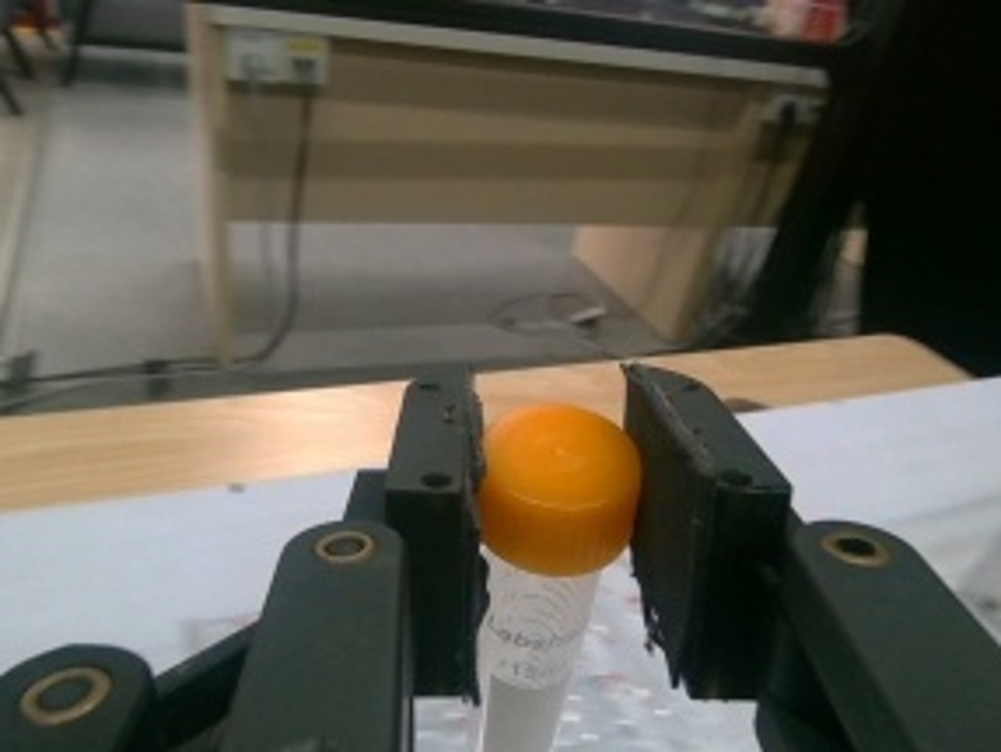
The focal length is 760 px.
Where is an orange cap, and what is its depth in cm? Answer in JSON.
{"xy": [561, 484], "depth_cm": 9.6}
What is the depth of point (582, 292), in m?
2.260
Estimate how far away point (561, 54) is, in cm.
139.4
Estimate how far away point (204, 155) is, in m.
1.474
